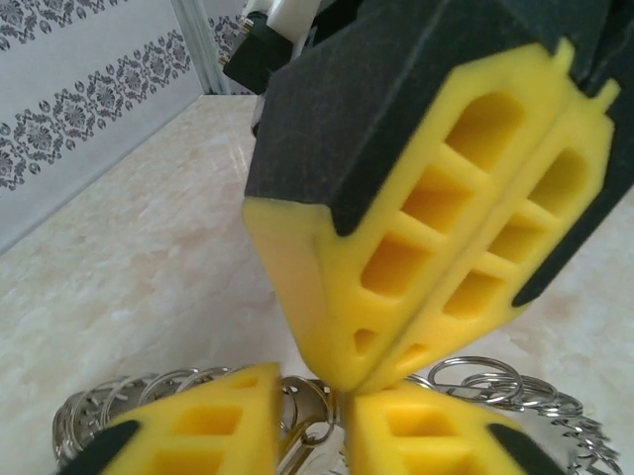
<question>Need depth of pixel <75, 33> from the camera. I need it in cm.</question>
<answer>52.5 cm</answer>
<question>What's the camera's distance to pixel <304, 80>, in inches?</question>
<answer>2.7 in</answer>
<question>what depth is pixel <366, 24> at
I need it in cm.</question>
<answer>5.4 cm</answer>
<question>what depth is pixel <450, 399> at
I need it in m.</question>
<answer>0.073 m</answer>
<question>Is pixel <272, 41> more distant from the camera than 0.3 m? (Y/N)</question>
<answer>N</answer>
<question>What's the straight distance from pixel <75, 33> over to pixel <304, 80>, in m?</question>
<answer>0.613 m</answer>
